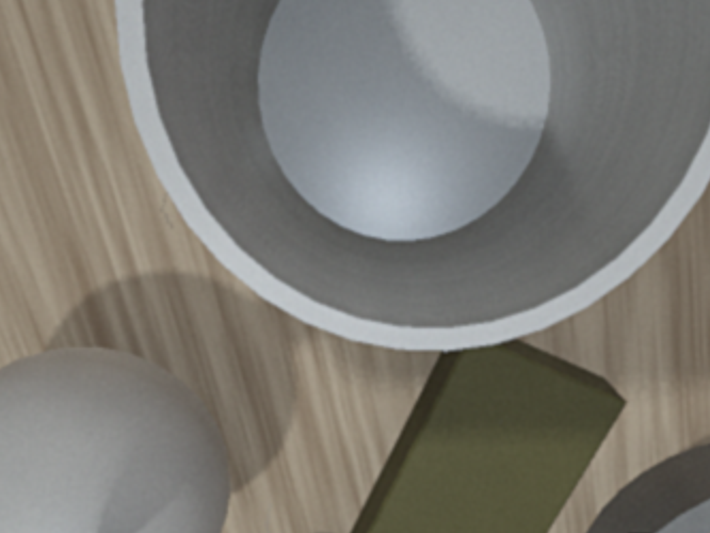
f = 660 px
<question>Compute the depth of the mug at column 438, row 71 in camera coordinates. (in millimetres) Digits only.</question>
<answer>162</answer>
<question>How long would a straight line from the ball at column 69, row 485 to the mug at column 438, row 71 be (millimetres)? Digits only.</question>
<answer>120</answer>
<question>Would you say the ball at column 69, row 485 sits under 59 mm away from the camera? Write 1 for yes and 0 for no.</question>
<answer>0</answer>
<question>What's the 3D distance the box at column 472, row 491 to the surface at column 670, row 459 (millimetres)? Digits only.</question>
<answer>63</answer>
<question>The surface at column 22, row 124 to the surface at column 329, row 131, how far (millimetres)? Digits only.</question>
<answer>75</answer>
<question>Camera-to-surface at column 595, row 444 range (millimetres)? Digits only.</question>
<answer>160</answer>
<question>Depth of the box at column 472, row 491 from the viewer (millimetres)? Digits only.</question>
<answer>163</answer>
